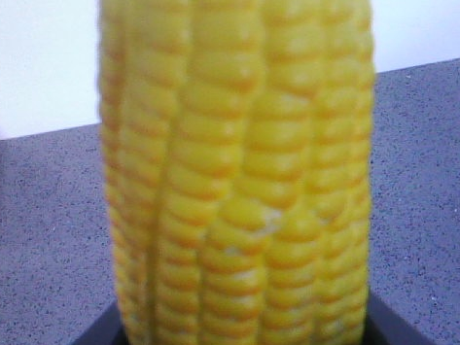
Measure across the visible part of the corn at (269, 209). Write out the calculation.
True size: about 4.7 cm
Edge pixels: (109, 209), (369, 209)
Apparent size = 369 - 109 = 260 px
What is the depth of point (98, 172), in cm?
51.2
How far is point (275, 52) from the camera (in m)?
0.071
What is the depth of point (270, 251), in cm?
8.0
